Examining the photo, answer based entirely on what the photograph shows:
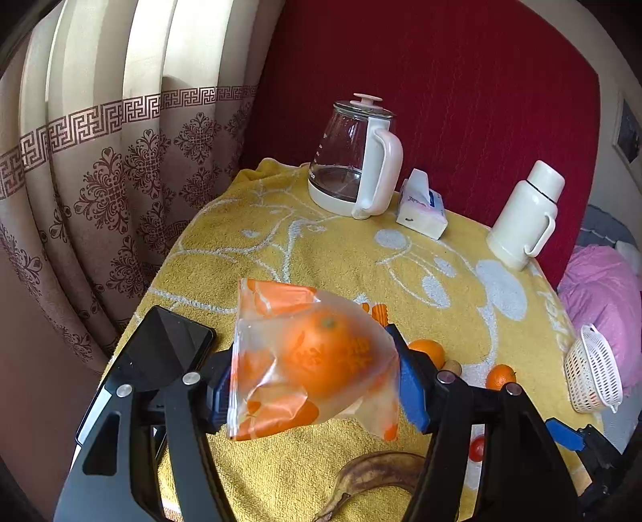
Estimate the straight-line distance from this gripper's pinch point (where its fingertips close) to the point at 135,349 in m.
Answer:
0.168

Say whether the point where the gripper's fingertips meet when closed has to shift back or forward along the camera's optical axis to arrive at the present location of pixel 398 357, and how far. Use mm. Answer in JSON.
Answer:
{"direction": "back", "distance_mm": 41}

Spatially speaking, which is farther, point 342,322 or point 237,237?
point 237,237

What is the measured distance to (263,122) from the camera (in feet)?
2.933

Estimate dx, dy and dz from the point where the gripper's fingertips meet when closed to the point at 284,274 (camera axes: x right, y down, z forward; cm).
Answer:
(-3.8, -2.4, 14.9)

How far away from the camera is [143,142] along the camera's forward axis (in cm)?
33.8

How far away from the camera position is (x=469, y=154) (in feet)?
2.590

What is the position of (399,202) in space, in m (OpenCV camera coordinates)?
(0.156, -0.120, 0.446)

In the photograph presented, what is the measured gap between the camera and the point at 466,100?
2.255 ft

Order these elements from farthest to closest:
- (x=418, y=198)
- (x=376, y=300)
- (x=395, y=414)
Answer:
(x=418, y=198)
(x=376, y=300)
(x=395, y=414)

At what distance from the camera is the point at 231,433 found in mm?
61

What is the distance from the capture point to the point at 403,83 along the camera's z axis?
717 mm

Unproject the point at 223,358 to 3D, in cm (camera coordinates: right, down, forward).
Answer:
(-3.7, 3.6, 8.5)

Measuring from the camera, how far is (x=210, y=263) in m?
0.269

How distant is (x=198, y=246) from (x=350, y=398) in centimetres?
26.8

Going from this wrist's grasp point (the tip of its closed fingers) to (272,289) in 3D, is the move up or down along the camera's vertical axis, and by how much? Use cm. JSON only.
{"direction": "up", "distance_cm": 2.5}

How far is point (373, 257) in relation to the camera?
335mm

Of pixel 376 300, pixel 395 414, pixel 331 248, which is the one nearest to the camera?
pixel 395 414

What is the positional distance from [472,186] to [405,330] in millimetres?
890

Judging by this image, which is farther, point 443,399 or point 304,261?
point 304,261

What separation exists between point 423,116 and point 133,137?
93.8 centimetres

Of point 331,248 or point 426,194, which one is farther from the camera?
point 426,194

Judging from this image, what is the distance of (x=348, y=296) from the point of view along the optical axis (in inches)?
11.14

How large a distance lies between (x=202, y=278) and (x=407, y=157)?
2.912 feet

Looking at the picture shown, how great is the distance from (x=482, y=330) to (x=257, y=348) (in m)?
0.322

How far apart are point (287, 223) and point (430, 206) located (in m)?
0.260

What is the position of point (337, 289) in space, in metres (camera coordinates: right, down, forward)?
(0.022, 0.028, 0.287)
